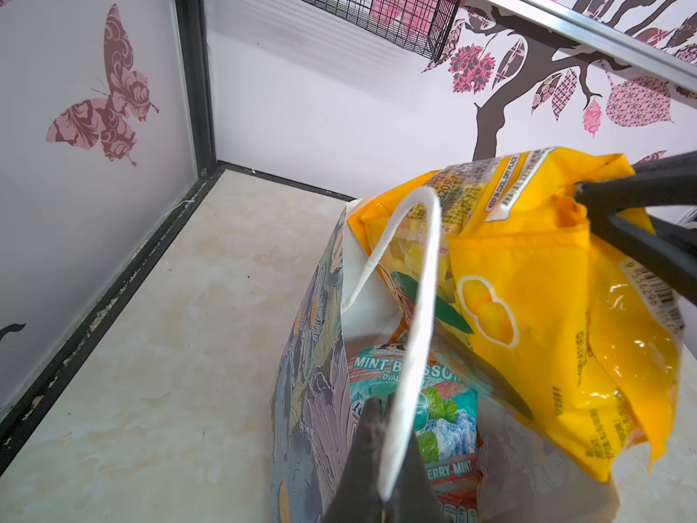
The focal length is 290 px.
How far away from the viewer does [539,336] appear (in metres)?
0.108

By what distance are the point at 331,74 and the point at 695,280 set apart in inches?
23.08

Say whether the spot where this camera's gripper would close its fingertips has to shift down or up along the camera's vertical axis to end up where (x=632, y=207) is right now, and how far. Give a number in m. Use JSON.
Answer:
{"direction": "up", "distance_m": 0.066}

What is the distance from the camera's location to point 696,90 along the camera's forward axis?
44.8 cm

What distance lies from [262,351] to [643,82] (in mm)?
819

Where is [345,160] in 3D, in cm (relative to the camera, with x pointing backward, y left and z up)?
(-65.1, 0.2, 21.4)

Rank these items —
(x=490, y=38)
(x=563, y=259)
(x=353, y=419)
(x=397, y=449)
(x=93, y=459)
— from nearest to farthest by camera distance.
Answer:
1. (x=397, y=449)
2. (x=563, y=259)
3. (x=353, y=419)
4. (x=93, y=459)
5. (x=490, y=38)

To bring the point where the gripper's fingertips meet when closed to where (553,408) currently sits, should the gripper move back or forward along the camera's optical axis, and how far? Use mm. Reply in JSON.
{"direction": "forward", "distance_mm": 19}

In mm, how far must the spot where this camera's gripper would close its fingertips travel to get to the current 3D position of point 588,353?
96

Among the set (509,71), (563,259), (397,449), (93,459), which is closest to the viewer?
(397,449)

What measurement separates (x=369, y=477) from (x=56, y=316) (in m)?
0.503

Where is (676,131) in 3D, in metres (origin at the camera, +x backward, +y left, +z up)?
(-0.542, -0.712, 0.263)

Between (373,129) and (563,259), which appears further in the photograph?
(373,129)

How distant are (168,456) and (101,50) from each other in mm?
435

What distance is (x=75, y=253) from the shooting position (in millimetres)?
414

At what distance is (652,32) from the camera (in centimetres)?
43.4

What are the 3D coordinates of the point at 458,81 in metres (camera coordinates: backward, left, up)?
(-0.530, -0.214, 0.326)

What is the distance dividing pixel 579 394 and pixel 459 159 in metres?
0.606

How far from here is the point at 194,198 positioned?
0.599 metres

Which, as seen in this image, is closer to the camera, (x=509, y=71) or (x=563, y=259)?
(x=563, y=259)

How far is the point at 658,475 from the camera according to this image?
1.326 feet

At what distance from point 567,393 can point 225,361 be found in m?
0.381

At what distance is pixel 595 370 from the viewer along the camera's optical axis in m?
0.116

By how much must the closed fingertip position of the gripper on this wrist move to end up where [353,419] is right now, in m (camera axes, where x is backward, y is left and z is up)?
(-0.024, 0.008, -0.012)

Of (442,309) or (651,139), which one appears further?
(651,139)

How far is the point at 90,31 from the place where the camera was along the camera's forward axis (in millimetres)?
352

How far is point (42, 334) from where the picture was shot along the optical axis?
398 millimetres
